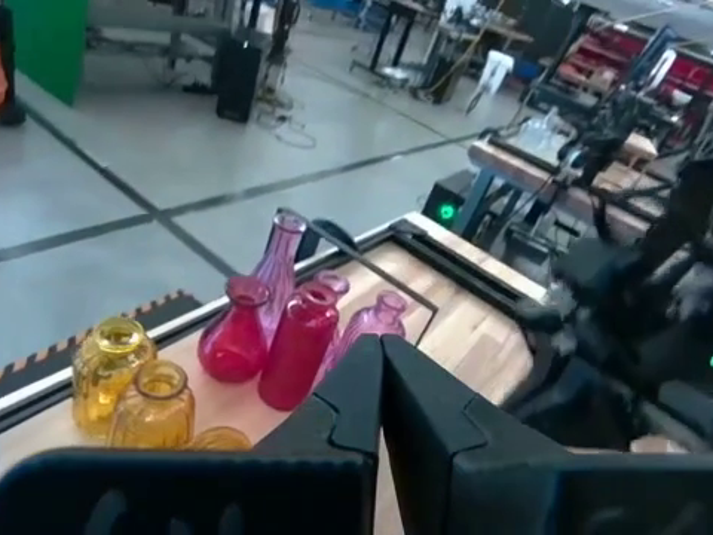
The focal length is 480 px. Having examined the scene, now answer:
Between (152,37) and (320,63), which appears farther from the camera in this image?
(320,63)

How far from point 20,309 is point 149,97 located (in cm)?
230.7

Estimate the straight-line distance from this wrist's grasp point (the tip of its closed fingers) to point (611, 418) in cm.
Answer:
22.2

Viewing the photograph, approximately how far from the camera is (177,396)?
1.056 ft

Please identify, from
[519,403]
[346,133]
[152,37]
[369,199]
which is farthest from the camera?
[346,133]

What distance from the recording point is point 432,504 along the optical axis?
67mm

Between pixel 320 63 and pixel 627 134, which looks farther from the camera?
pixel 320 63

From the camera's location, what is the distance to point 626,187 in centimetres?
182.8

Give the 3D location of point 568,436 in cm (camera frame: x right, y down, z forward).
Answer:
(12.5, 10.0, 28.7)

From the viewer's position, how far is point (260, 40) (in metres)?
3.35

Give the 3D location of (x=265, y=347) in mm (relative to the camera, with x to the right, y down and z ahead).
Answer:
(-90, 78, 468)

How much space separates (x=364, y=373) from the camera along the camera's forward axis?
0.08m

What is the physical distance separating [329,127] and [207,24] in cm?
122.8

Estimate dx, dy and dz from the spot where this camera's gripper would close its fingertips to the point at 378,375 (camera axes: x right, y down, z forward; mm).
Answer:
(-3, -2, -28)

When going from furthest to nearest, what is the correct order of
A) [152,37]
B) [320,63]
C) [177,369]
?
[320,63]
[152,37]
[177,369]

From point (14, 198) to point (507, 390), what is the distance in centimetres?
218.1

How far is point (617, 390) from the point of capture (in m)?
0.27

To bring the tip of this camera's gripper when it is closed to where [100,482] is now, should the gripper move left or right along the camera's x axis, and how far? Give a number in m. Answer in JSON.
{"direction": "left", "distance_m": 0.025}

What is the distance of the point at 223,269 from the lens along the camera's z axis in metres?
2.08

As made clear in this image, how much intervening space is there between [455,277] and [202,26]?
10.670 feet

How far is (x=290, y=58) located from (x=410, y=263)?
510.5cm

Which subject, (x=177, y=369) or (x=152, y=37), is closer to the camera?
(x=177, y=369)

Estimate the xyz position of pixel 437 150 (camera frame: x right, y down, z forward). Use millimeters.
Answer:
(760, -1101, 4577)

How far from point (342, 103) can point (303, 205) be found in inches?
95.30

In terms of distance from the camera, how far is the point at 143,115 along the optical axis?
3098 millimetres

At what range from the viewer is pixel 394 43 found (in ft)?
18.89

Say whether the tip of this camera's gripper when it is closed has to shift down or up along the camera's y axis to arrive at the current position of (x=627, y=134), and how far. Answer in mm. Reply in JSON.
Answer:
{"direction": "up", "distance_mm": 489}
